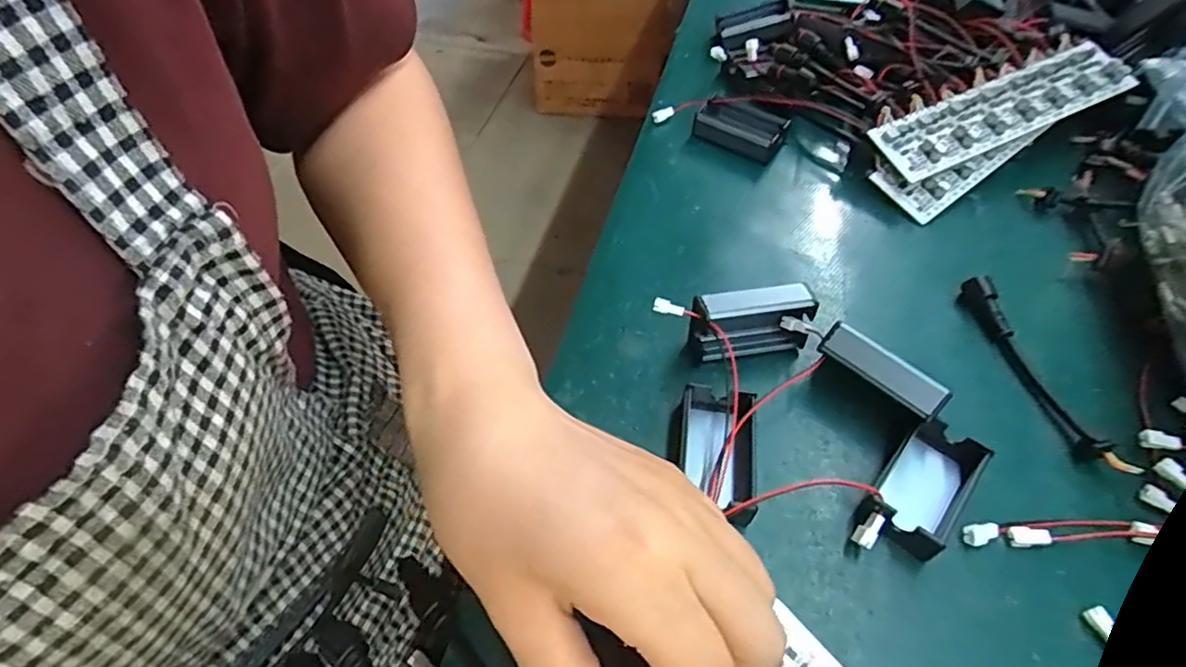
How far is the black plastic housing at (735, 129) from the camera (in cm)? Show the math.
Edge pixels: (698, 110), (782, 145)
Physical size ≈ 5.7 cm
Size in pixels = √((782 - 698)² + (145 - 110)²) = 91 px
Focal length ≈ 620 px
Depth = focal length · physical size / size in pixels = 620 · 5.7 / 91 = 38.8 cm
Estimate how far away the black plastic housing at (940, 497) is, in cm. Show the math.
Edge pixels: (971, 438), (910, 554)
Physical size ≈ 5.2 cm
Size in pixels = √((971 - 910)² + (554 - 438)²) = 131 px
Depth = focal length · physical size / size in pixels = 620 · 5.2 / 131 = 24.6 cm
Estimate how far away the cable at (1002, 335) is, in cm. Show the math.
Edge pixels: (964, 280), (1121, 472)
Physical size ≈ 11.2 cm
Size in pixels = √((1121 - 964)² + (472 - 280)²) = 248 px
Depth = focal length · physical size / size in pixels = 620 · 11.2 / 248 = 28.0 cm
